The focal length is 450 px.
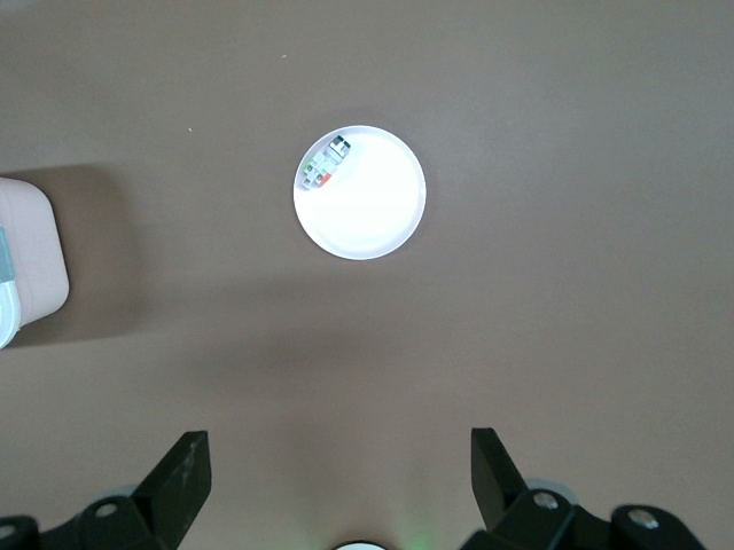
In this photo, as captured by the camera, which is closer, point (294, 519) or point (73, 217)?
point (73, 217)

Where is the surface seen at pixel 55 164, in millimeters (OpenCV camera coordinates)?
(-455, -163, 636)

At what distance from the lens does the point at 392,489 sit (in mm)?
708

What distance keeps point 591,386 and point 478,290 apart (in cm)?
23.3

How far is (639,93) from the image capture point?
1.992ft

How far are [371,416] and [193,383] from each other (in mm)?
280

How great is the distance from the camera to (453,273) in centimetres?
65.1

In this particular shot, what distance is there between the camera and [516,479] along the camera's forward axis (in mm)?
116

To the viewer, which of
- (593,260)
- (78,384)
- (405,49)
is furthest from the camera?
(78,384)

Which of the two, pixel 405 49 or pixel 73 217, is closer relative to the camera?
pixel 405 49

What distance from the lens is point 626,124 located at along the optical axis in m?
0.614

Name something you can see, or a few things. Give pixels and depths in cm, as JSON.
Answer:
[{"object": "pink plate", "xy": [373, 212], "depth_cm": 63.7}]

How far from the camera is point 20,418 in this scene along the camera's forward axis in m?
0.699

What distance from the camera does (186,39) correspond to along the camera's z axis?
606mm

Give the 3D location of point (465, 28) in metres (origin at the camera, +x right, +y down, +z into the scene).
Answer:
(0.129, -0.338, 0.598)

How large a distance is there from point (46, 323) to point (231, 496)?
39.5cm

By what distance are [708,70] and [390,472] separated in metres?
0.740

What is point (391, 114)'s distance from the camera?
0.618m
